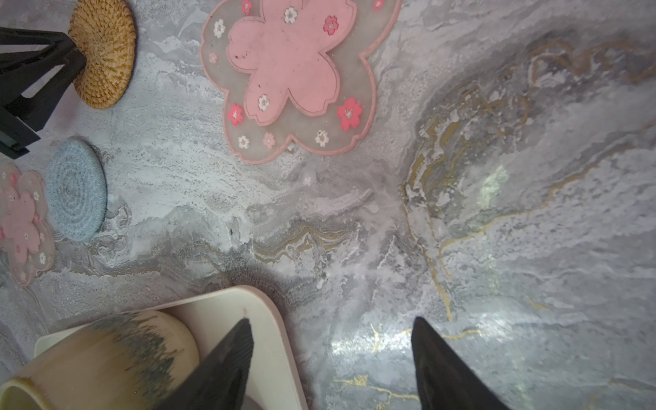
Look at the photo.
In camera coordinates, the tray @ [270, 319] has a depth of 17.6 cm.
The camera depth at the beige cup @ [106, 347] is 15.0 cm.
Along the camera's viewing axis, the spot at [525, 336] is 12.4 cm out.
